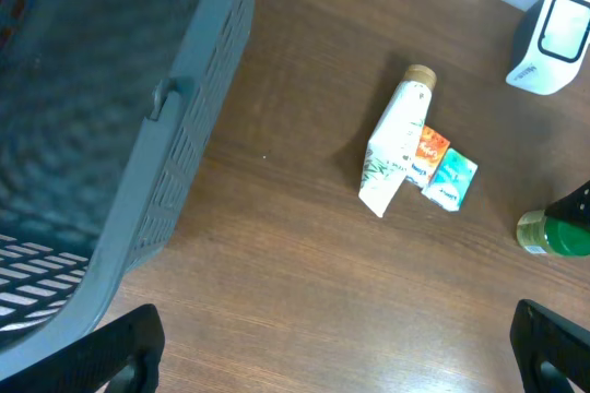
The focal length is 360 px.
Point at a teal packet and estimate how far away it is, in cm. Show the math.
Location: (446, 189)
Endpoints: (438, 203), (466, 158)
Span in pixels = sqrt((466 - 438)^2 + (203 - 158)^2) = 53 px
Actual span: about 7.7 cm
Distance = focal length * actual span / span in pixels = 360 * 7.7 / 53 = 52.3 cm
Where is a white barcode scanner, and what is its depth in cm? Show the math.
Location: (551, 37)
Endpoints: (515, 36), (585, 53)
Span in pixels = sqrt((585 - 515)^2 + (53 - 36)^2) = 72 px
Actual span: about 10.5 cm
Distance = focal length * actual span / span in pixels = 360 * 10.5 / 72 = 52.5 cm
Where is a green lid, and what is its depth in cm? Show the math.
Location: (573, 240)
Endpoints: (566, 256), (574, 225)
Span in pixels = sqrt((574 - 566)^2 + (256 - 225)^2) = 32 px
Actual span: about 4.0 cm
Distance = focal length * actual span / span in pixels = 360 * 4.0 / 32 = 45.0 cm
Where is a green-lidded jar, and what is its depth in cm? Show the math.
Location: (549, 236)
Endpoints: (556, 254), (559, 220)
Span in pixels = sqrt((559 - 556)^2 + (254 - 220)^2) = 34 px
Actual span: about 4.5 cm
Distance = focal length * actual span / span in pixels = 360 * 4.5 / 34 = 47.6 cm
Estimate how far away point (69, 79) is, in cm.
42.3
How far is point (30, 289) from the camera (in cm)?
27.5
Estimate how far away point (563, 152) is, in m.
0.574
